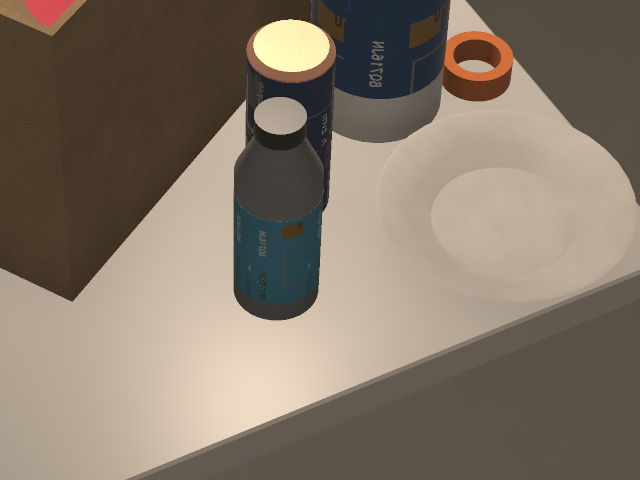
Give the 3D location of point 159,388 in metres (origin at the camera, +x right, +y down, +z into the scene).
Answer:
(-0.094, 0.087, 1.346)

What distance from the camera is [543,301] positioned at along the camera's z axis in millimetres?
1400

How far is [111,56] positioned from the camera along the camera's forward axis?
1.300 meters

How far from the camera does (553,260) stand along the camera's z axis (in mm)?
1417

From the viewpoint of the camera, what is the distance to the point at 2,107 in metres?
1.291

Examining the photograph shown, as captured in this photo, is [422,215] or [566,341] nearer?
[422,215]

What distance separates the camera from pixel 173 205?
1.444 metres

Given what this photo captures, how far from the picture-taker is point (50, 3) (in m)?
1.545

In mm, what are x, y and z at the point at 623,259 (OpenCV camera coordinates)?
(189, 12, 1425)

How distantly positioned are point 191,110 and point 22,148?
0.158 meters

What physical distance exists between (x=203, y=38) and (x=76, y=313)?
186mm

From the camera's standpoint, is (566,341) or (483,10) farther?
(483,10)

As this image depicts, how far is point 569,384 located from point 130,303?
0.841 meters

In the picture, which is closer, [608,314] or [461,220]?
[461,220]

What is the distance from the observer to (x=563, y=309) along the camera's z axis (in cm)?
140.4

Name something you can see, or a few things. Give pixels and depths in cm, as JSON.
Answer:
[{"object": "bottle", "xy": [277, 214], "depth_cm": 131.3}]

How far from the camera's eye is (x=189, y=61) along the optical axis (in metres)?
1.402

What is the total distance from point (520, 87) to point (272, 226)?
10.90 inches
